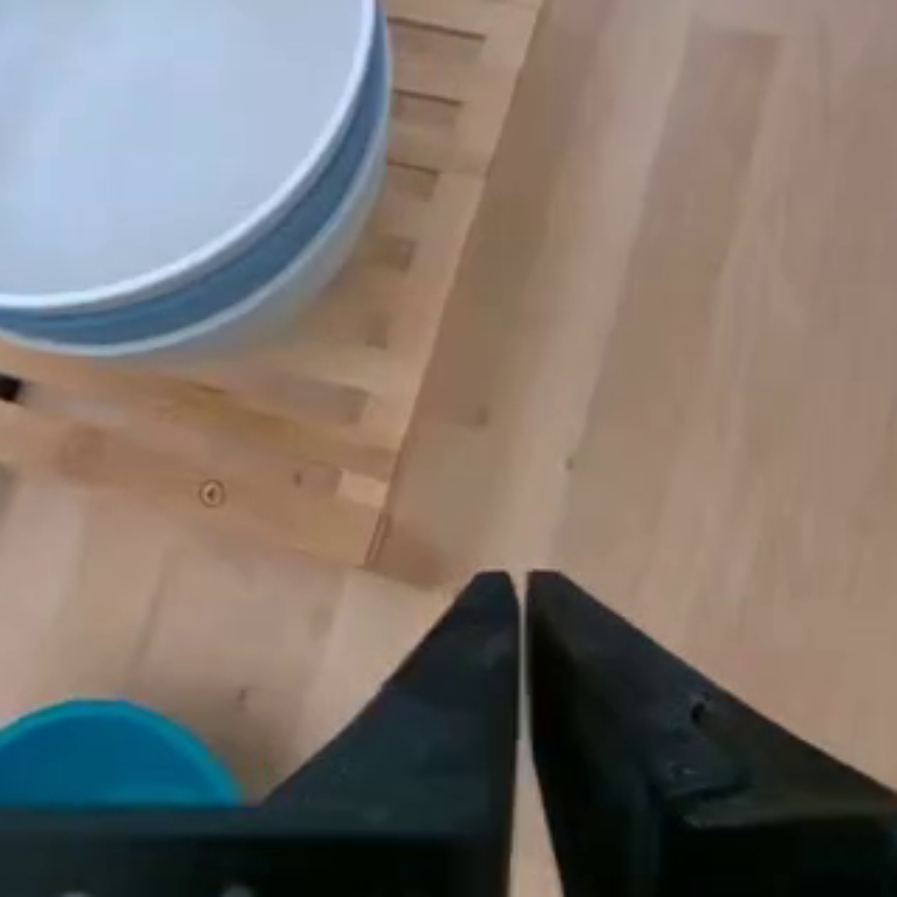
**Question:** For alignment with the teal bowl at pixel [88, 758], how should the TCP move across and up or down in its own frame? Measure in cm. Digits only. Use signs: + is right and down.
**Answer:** -17.6, 21.9

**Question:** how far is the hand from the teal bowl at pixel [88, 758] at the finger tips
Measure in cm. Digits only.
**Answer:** 37.0

